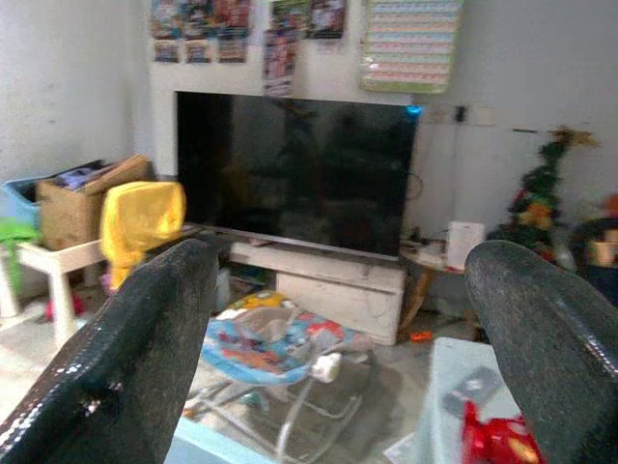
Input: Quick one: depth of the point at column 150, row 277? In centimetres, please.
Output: Approximately 7.3 centimetres
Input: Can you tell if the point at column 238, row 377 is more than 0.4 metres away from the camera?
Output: Yep
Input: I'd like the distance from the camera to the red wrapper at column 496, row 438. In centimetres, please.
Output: Approximately 55.4 centimetres
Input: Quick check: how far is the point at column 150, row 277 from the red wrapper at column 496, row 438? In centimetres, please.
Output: Approximately 63.6 centimetres
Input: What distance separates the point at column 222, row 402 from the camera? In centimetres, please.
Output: Approximately 119.2 centimetres
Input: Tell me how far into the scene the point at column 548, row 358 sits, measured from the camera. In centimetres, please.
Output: Approximately 7.0 centimetres
